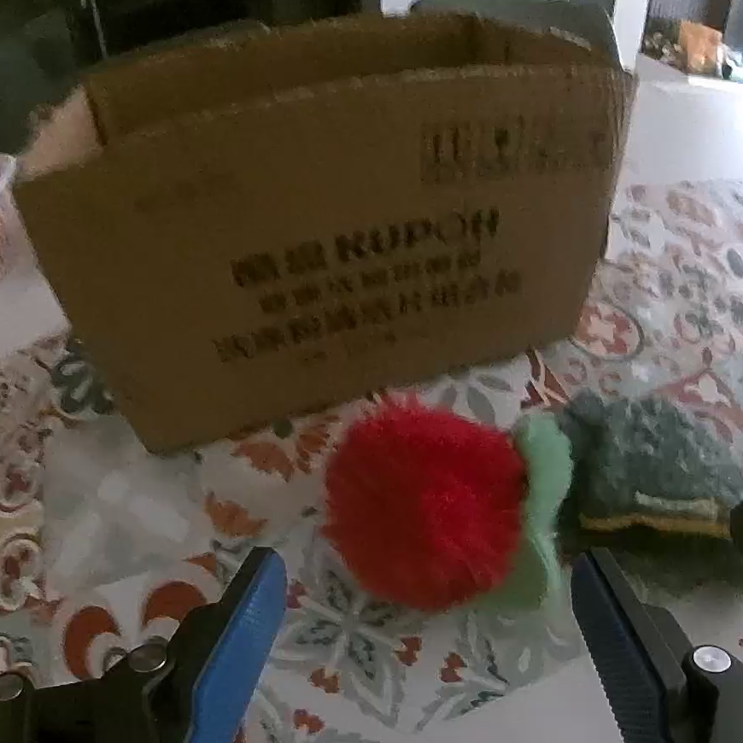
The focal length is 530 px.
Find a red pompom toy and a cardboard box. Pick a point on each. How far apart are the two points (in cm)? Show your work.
Red pompom toy: at (423, 487), depth ≈ 16.1 cm
Cardboard box: at (271, 225), depth ≈ 16.5 cm
Offset across the image ≈ 10.2 cm
Depth offset = 16.5 − 16.1 = 0.4 cm
Straight-line distance = √(offset across the image² + depth offset²) = √(10.2² + 0.4²) = 10.2 cm
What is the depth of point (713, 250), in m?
0.36
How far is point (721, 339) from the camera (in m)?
0.29
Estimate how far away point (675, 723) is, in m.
0.07
